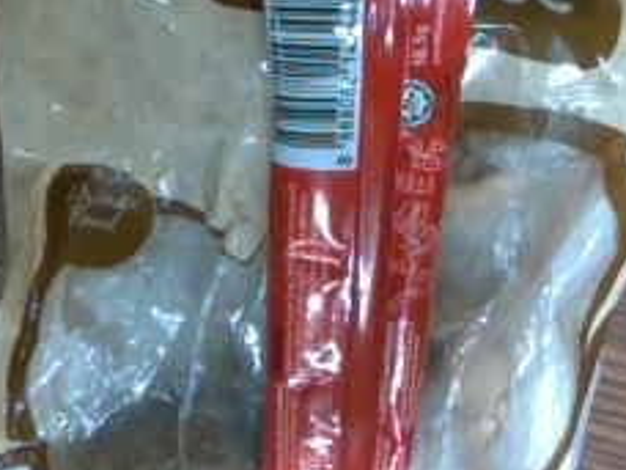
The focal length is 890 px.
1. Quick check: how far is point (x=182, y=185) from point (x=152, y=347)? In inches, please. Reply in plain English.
distance from point (x=182, y=185) to point (x=152, y=347) is roughly 1.4 inches
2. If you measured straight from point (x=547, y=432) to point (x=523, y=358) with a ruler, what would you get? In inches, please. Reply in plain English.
The straight-line distance between point (x=547, y=432) and point (x=523, y=358) is 0.8 inches.
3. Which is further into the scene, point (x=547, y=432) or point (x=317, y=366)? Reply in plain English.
From the camera's viewpoint, the farther of point (x=547, y=432) and point (x=317, y=366) is point (x=547, y=432).
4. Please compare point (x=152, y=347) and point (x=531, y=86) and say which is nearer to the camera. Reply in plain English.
In the comparison between point (x=152, y=347) and point (x=531, y=86), the closer to the camera is point (x=531, y=86).
